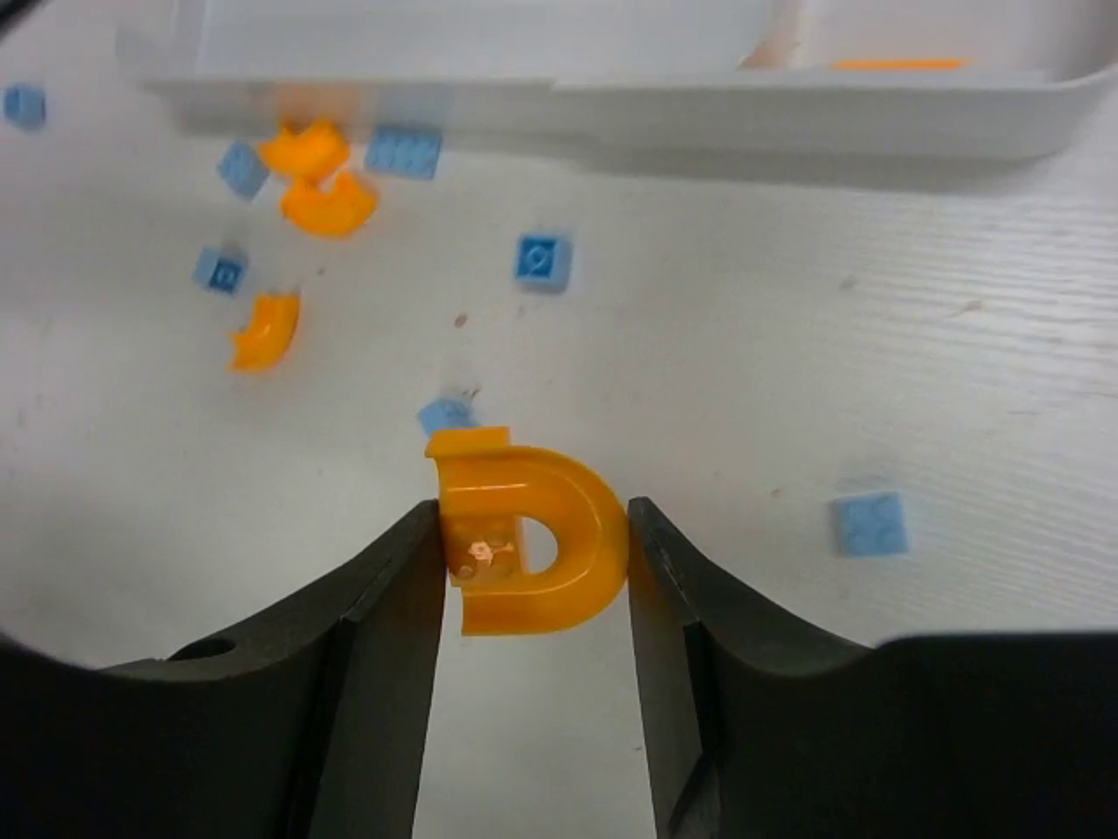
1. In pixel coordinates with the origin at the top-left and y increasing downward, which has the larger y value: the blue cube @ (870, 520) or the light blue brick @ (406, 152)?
The blue cube.
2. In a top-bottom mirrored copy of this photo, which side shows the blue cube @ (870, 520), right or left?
Right.
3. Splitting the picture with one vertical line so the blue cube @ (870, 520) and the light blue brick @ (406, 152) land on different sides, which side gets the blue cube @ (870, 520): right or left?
Right.
